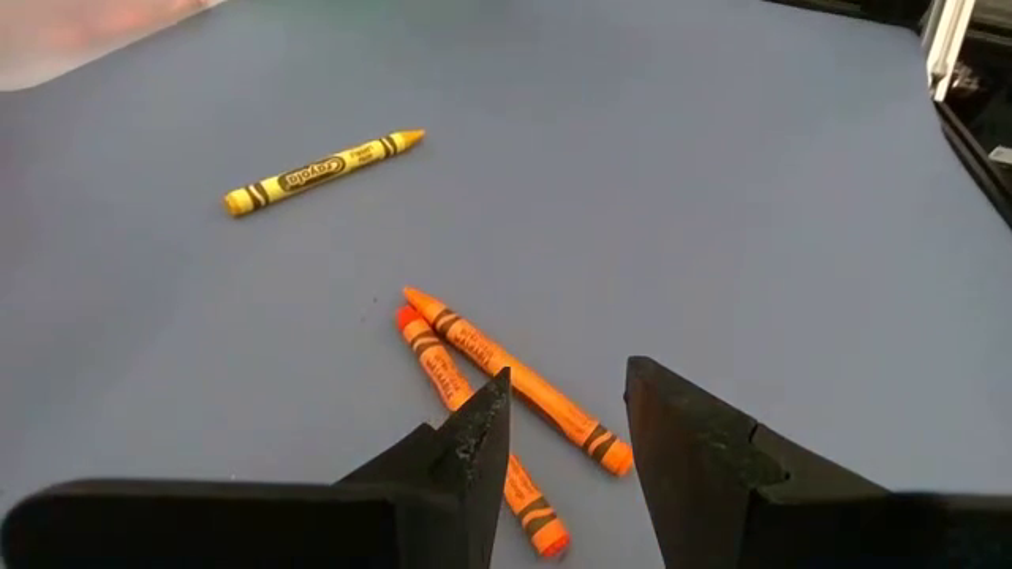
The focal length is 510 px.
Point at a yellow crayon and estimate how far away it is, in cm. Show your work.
Pixel: (324, 171)
Endpoints: (227, 207), (425, 135)
Span in pixels = √((425 − 227)² + (207 − 135)²) = 211 px
Real span ≈ 9.1 cm
Distance from the camera = focal length × real span ÷ span in pixels = 510 × 9.1 ÷ 211 = 22.0 cm
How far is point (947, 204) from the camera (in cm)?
27.0
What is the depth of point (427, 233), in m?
0.20
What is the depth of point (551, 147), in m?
0.25
